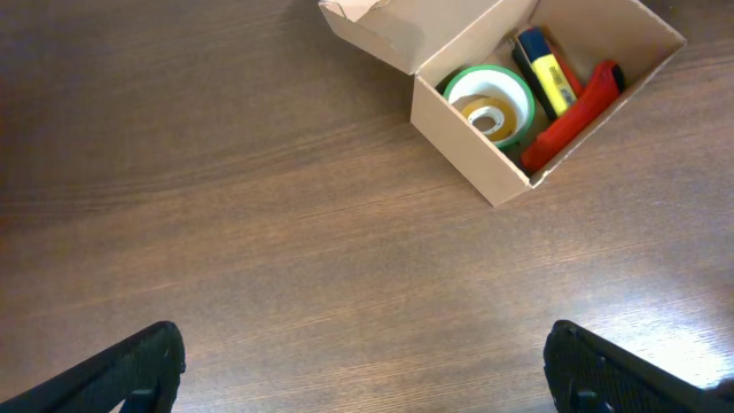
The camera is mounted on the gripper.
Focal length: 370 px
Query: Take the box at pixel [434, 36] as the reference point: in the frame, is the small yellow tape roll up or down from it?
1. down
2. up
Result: 1
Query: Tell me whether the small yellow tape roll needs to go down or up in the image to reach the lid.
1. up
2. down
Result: 1
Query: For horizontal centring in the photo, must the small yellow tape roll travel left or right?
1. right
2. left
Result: 2
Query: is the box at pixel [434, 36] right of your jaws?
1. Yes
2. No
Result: 1
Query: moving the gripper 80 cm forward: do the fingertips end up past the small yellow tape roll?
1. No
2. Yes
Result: 2
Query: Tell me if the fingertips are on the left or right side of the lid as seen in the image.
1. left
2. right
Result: 1
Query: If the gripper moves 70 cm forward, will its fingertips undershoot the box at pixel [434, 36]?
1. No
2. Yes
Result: 1
